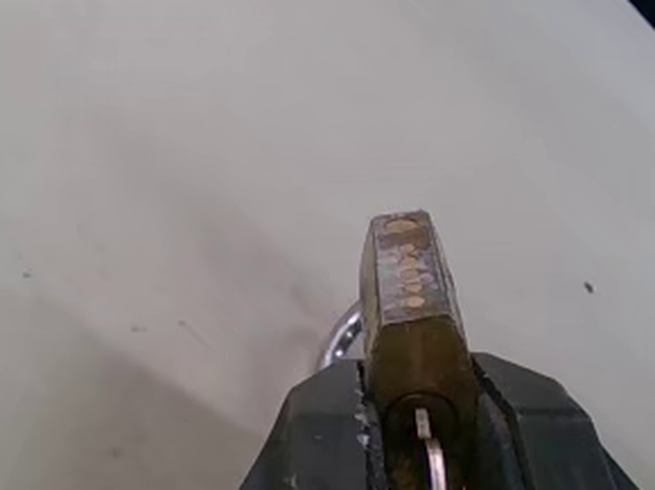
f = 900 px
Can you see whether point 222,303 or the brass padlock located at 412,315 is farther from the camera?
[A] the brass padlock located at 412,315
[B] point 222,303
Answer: B
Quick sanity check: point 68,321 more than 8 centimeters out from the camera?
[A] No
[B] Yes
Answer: B
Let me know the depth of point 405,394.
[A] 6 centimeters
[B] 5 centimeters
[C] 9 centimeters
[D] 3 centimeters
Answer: C
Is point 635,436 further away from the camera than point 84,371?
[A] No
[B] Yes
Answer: B
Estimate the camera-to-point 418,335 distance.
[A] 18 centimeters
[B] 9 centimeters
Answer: B
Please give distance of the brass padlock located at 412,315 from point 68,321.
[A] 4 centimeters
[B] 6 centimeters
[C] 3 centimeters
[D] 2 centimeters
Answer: A
